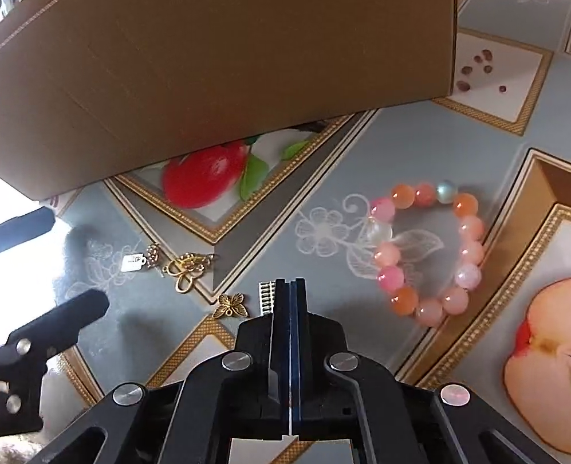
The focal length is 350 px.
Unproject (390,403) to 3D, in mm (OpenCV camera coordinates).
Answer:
(22, 37, 67)

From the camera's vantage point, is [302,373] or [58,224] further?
[58,224]

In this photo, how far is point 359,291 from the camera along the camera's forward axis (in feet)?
0.423

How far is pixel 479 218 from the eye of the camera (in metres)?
0.123

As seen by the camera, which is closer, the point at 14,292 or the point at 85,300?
the point at 85,300

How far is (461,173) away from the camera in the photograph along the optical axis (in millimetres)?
132

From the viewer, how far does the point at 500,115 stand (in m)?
0.135

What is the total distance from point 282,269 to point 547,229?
4.27 inches

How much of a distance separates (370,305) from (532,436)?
0.081 meters

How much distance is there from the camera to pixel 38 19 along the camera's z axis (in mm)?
92

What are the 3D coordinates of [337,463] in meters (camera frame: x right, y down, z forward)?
(0.018, 0.083, 0.104)

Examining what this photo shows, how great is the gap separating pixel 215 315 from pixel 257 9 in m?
0.121

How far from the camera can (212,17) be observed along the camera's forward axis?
10.9 centimetres

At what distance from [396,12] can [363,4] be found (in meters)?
0.014

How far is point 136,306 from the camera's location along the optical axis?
158 millimetres

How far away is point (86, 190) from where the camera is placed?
20.9 centimetres

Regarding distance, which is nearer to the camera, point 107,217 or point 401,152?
point 401,152

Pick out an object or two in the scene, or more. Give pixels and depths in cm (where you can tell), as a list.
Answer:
- gold butterfly charm [233,306]: 14.3 cm
- small silver bar [266,297]
